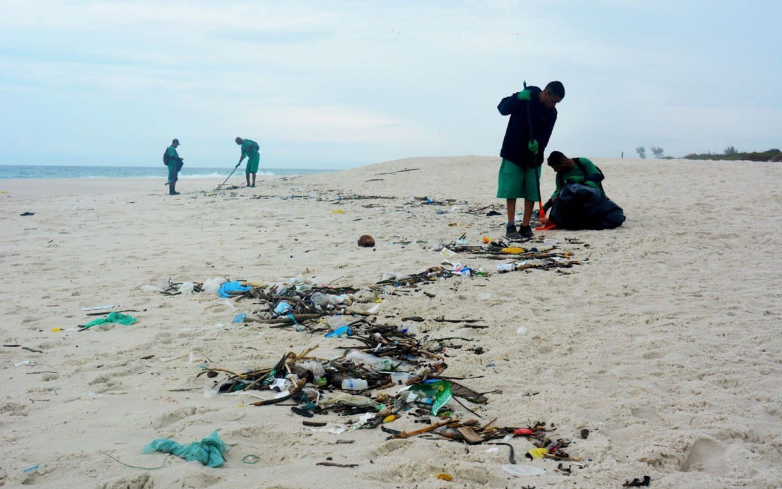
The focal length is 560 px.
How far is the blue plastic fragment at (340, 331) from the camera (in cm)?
344.1
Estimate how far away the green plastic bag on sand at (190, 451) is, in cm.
203.3
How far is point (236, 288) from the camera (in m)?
4.430
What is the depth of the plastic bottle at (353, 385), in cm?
270.9
